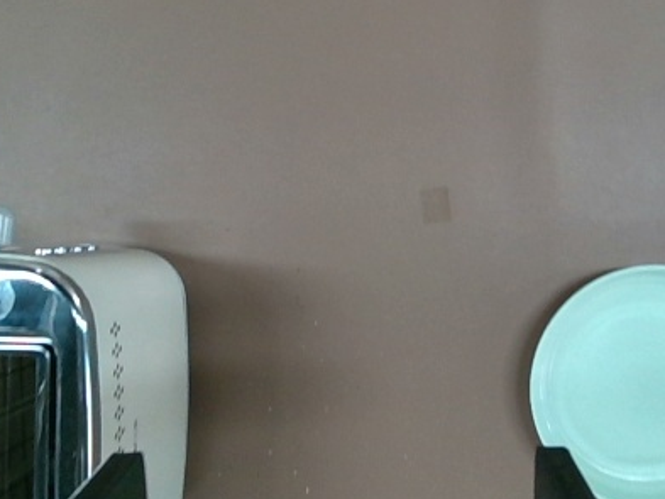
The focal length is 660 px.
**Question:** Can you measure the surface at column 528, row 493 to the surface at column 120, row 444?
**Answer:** 33 cm

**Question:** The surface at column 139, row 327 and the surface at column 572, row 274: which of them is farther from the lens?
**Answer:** the surface at column 572, row 274

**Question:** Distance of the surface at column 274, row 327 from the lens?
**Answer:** 57 cm

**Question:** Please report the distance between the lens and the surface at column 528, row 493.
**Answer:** 55 cm

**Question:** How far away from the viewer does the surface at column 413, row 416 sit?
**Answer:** 56 cm

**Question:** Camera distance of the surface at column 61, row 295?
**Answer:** 39 cm

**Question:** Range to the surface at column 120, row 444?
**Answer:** 43 cm

